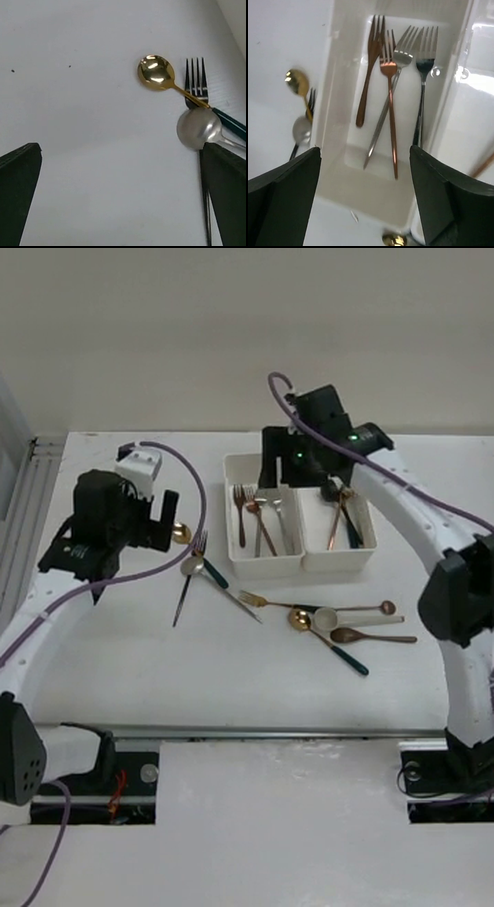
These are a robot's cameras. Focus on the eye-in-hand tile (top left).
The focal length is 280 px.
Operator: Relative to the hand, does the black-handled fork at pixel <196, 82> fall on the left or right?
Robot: Right
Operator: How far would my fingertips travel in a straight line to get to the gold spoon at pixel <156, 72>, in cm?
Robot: Around 20 cm
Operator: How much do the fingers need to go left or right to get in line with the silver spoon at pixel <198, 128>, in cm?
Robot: Right: 8 cm
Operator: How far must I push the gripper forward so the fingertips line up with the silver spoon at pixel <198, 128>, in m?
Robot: Around 0.11 m
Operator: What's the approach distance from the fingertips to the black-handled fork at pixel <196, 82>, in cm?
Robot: Around 16 cm
